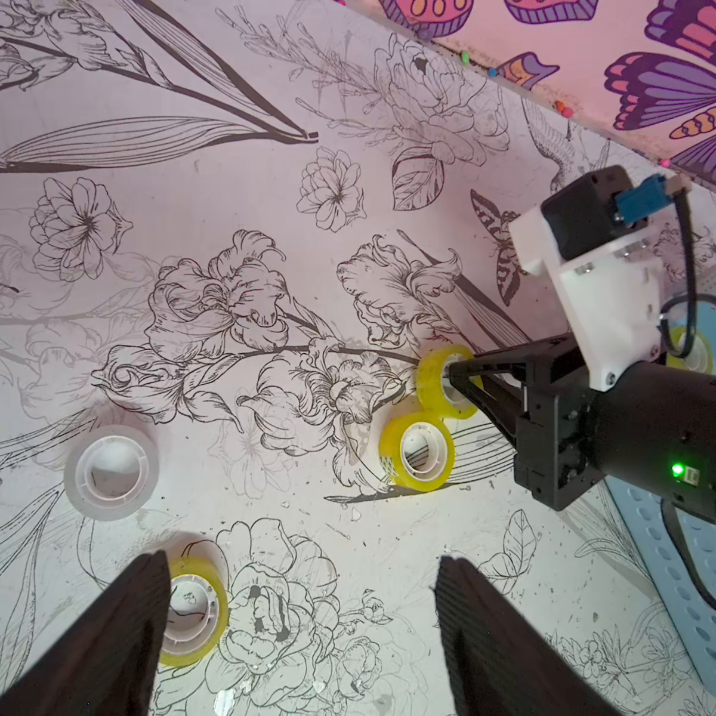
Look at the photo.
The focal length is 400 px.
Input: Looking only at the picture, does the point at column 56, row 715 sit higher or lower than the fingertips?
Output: Lower
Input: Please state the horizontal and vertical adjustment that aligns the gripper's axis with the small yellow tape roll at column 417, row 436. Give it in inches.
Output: 3.1 in to the right, then 3.6 in down
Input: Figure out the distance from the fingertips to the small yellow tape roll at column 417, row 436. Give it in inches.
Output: About 8.1 in
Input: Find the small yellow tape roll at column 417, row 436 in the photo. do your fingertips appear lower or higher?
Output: Lower
